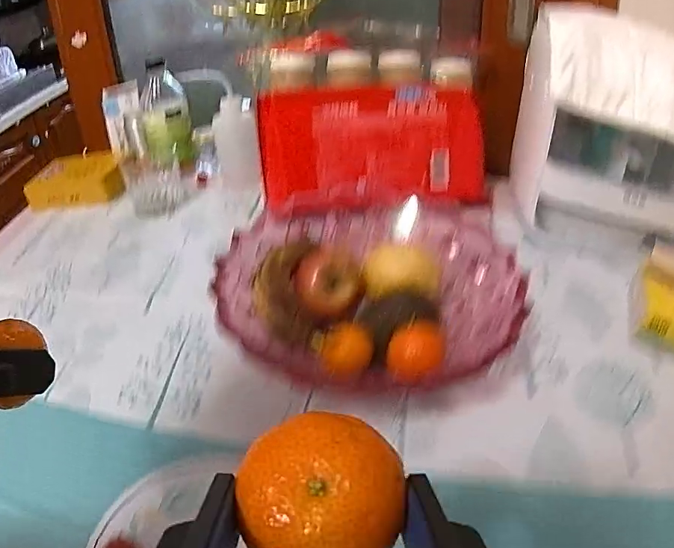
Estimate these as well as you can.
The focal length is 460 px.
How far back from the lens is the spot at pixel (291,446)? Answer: 4.1 inches
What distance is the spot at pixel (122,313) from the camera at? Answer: 17.9 inches
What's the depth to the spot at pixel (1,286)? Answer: 20.0 inches
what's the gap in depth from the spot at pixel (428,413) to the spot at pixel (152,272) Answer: 6.0 inches
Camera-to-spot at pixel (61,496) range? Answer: 11.4 inches
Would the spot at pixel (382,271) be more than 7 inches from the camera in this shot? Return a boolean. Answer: true
